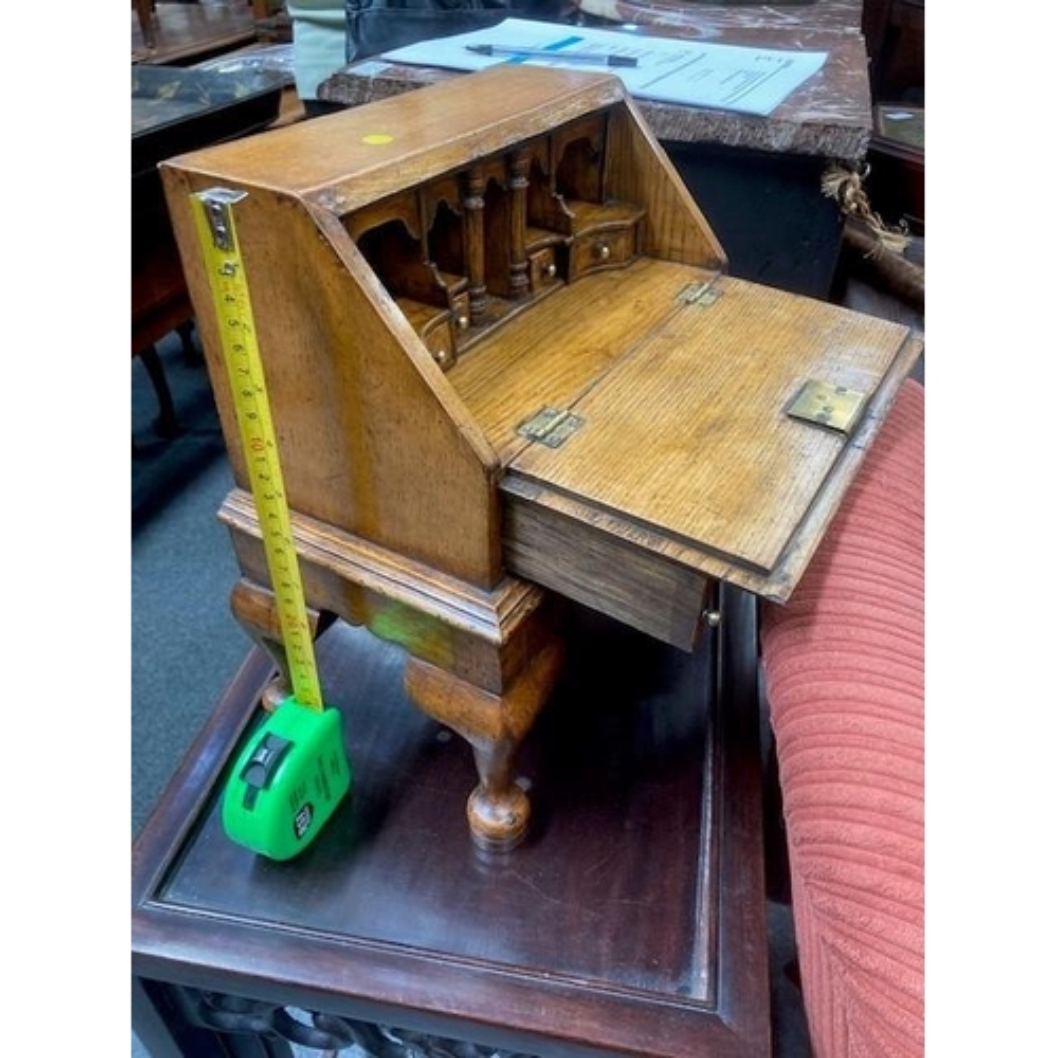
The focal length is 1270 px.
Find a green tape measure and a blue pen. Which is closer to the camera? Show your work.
Green tape measure: at (301, 722), depth ≈ 59.9 cm
Blue pen: at (553, 56), depth ≈ 93.8 cm
Depths: 59.9 < 93.8
Closer: green tape measure
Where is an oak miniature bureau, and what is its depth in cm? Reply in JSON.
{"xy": [519, 390], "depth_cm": 58.9}
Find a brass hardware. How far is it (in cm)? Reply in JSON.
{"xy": [828, 405], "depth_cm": 58.5}
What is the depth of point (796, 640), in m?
0.57
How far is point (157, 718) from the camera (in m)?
1.12
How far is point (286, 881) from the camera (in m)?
0.62
